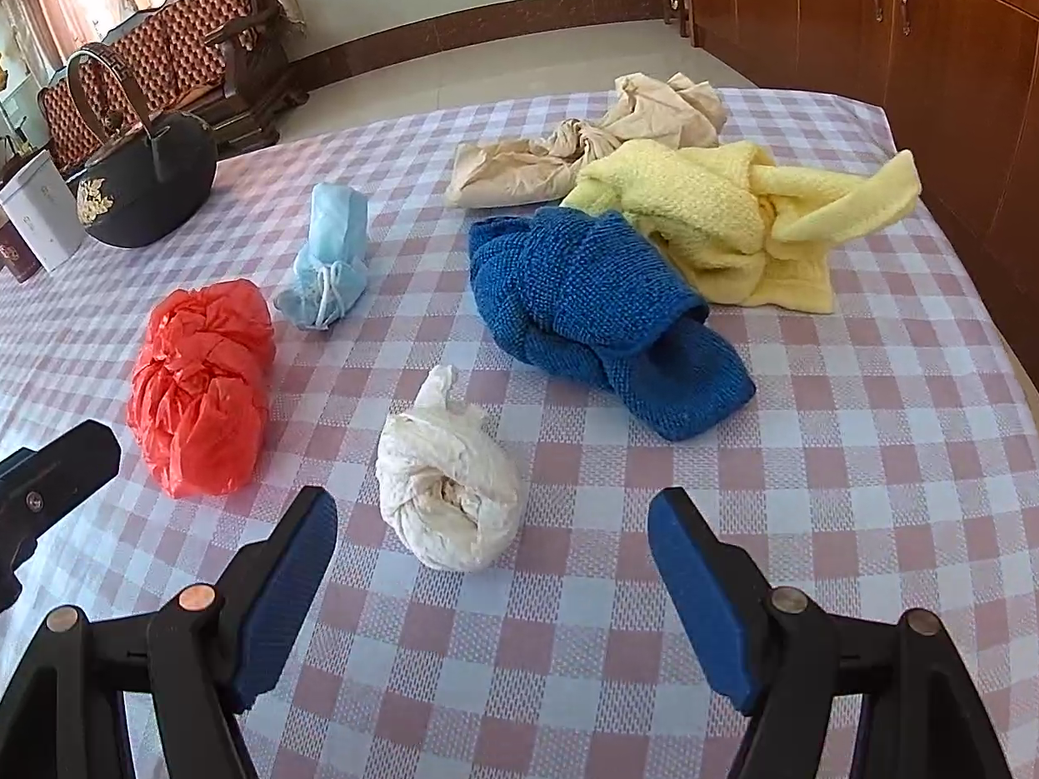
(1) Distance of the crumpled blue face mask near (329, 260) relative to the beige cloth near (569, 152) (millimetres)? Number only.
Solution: 127
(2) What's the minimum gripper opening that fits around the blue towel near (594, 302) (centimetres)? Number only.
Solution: 5.3
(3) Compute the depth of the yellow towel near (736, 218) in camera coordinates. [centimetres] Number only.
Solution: 15.5
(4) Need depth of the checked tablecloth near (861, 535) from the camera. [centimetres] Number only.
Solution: 11.4
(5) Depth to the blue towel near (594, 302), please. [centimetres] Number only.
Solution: 14.7
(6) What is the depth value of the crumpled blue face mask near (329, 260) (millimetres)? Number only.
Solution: 219
